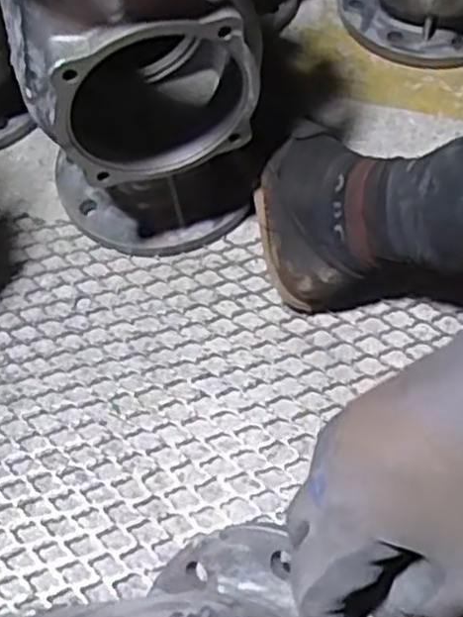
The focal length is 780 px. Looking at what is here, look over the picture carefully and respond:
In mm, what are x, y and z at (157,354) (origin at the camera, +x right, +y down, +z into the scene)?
(-67, 40, 708)

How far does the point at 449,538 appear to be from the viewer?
0.928 feet

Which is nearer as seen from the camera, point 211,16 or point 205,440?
point 211,16

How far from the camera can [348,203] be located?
0.640m

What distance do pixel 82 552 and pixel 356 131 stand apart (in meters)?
0.497

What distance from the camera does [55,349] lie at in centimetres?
71.4

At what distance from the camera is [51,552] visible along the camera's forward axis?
0.630 metres

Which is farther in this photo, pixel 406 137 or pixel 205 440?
pixel 406 137

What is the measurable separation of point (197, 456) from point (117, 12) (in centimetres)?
35.9

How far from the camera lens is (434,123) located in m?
0.828

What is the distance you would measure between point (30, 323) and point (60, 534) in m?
0.196

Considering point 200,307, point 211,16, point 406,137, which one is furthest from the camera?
point 406,137

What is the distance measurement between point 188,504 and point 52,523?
0.358 ft

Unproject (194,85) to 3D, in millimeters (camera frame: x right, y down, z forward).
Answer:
(-34, -204, 700)

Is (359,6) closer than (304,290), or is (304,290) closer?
(304,290)

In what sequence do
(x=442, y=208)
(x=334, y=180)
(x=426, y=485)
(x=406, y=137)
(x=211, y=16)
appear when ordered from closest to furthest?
(x=426, y=485), (x=211, y=16), (x=442, y=208), (x=334, y=180), (x=406, y=137)

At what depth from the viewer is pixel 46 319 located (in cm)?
73.0

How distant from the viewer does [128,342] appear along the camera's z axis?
2.342 feet

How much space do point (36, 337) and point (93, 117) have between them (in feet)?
0.687

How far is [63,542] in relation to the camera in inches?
24.92

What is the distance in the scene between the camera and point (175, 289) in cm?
73.8

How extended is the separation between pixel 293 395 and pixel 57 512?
217 millimetres

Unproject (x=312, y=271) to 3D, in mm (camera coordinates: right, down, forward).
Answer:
(69, -32, 671)
